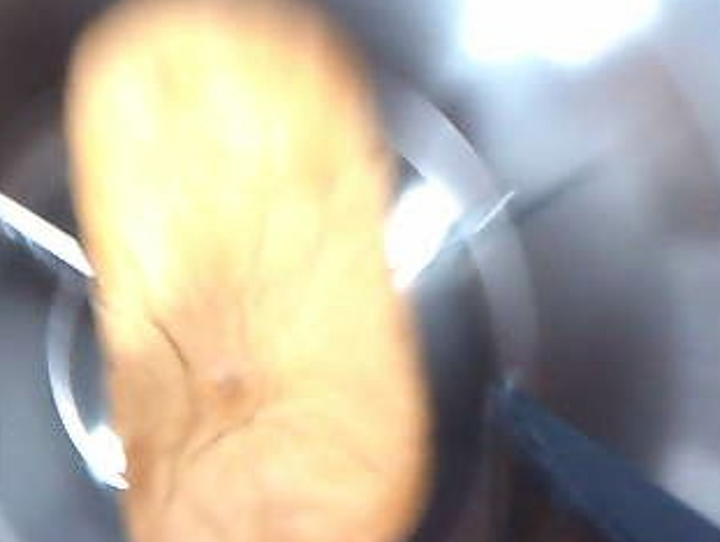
(1) How far from the camera would you say the orange-brown potato near <253, 290> is? If it isn't there, say "NOT_FOUND".
Solution: 0.139 m.
(2) Tell me the distance between the camera and the point at <471, 399>.
Solution: 0.248 m.
